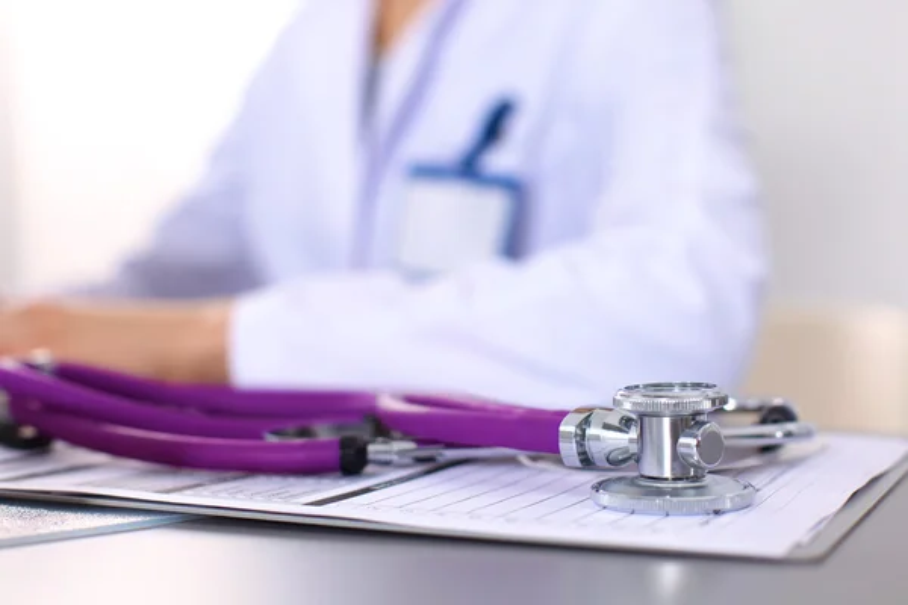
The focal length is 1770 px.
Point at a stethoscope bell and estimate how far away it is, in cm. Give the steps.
Position in the image: (657, 451)
Endpoints: (563, 422), (755, 490)
Apparent size = sqrt((755 - 563)^2 + (490 - 422)^2) = 204 px
Actual size: about 6.3 cm
Distance from the camera = focal length * actual size / apparent size = 1770 * 6.3 / 204 = 54.7 cm
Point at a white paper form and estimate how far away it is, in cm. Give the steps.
Position in the image: (598, 527)
Endpoints: (326, 504), (907, 449)
Apparent size = sqrt((907 - 326)^2 + (504 - 449)^2) = 584 px
Actual size: about 18.3 cm
Distance from the camera = focal length * actual size / apparent size = 1770 * 18.3 / 584 = 55.5 cm
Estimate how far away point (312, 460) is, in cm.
59.0
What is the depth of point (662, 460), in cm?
54.9
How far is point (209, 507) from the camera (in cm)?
55.8
